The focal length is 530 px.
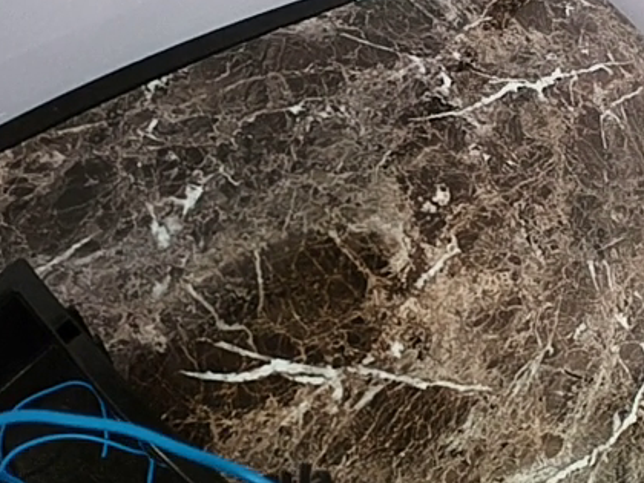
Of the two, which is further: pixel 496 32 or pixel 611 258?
pixel 496 32

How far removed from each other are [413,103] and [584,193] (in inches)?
6.09

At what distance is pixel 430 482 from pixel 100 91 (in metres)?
0.308

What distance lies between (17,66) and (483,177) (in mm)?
314

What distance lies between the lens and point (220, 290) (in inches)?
10.70

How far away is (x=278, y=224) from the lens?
297mm

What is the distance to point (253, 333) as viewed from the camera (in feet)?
0.875

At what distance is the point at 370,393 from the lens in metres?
0.269

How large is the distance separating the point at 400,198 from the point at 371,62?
116 millimetres

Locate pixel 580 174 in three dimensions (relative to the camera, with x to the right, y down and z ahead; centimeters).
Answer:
(20.8, -5.2, 38.6)

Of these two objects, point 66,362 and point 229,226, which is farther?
point 229,226

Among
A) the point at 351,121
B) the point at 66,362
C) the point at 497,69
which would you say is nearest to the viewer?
the point at 66,362

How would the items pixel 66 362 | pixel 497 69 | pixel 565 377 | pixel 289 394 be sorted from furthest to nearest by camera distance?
pixel 497 69, pixel 565 377, pixel 289 394, pixel 66 362

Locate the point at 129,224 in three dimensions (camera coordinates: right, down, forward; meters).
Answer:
(-0.104, -0.009, 0.273)

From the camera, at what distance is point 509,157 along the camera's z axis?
37.0cm

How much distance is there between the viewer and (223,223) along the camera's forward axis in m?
0.288

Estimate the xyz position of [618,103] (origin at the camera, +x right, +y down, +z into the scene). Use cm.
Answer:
(29.3, -13.0, 44.9)

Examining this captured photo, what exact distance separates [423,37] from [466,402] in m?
0.285

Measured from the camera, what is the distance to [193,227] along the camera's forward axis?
0.927ft

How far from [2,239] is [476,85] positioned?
1.159 feet

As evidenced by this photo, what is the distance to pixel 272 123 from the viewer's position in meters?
0.326

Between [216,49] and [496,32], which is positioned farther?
[496,32]

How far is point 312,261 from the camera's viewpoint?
0.962 feet
